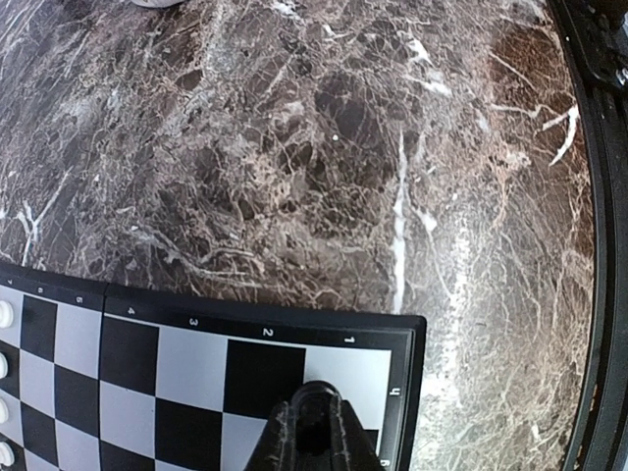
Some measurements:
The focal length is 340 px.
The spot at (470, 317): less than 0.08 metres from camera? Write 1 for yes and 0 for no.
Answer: 0
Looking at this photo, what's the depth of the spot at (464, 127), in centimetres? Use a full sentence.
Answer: Looking through the camera, the spot at (464, 127) is about 15.6 centimetres away.
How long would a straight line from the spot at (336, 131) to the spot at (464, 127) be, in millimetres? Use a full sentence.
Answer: Between the spot at (336, 131) and the spot at (464, 127), the distance is 68 millimetres.
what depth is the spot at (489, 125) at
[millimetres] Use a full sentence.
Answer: The spot at (489, 125) is at a depth of 155 millimetres.
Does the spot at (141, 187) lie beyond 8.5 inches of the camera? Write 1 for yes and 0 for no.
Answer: 0
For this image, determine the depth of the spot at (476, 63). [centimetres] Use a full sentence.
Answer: The z-distance from the camera to the spot at (476, 63) is 16.4 centimetres.
